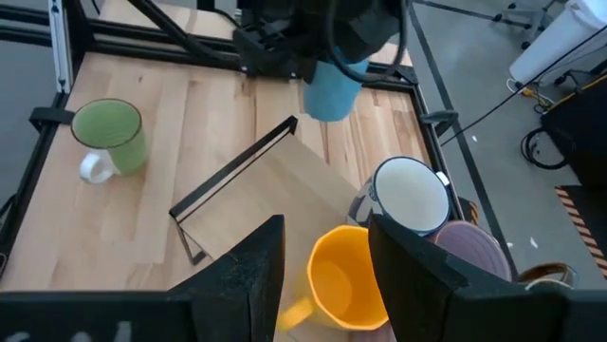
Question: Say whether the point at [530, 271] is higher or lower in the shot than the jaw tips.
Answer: lower

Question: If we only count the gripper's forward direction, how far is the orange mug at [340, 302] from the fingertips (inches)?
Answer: 6.8 inches

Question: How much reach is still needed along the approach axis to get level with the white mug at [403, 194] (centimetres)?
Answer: 18.9 centimetres

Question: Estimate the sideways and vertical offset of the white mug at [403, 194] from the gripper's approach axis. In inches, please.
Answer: right 3.7 inches / down 2.9 inches

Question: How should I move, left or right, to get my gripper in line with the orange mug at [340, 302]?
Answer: right

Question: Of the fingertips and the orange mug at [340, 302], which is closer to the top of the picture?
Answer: the fingertips

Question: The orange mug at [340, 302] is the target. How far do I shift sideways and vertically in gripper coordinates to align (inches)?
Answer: right 1.3 inches / down 7.9 inches

